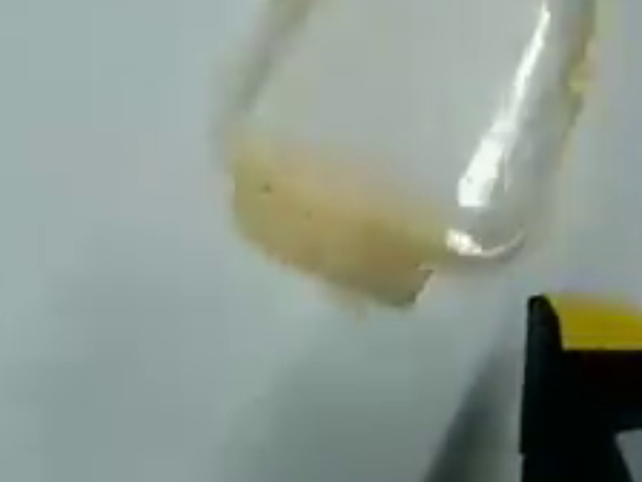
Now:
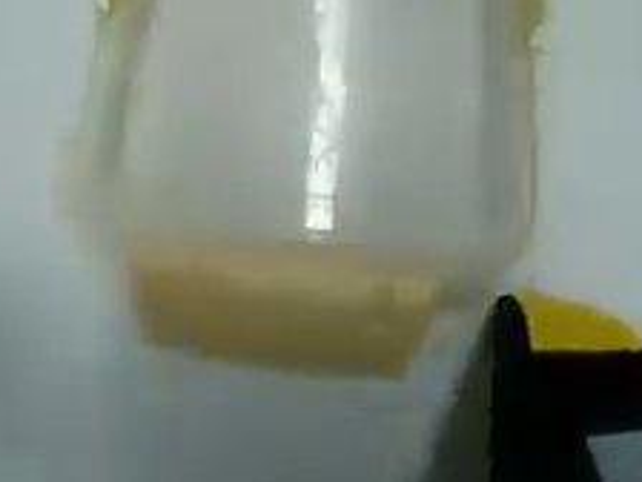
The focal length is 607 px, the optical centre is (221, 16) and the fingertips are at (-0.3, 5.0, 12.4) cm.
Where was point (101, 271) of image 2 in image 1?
[222, 188]
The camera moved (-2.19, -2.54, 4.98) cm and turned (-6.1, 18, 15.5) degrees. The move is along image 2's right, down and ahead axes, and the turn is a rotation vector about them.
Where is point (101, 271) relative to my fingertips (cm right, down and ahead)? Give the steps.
Same point in image 1: (222, 188)
Lens distortion: too large to triangulate
Depth by eye ≈ 13.6 cm
Right of the camera ≈ -2.9 cm
Down from the camera ≈ 6.2 cm
Offset = (right, down, depth) - fingertips = (-2.9, 6.2, 13.6) - (-0.3, 5.0, 12.4) = (-2.6, 1.2, 1.2) cm
If I closed now, would that point be between the fingertips? maybe
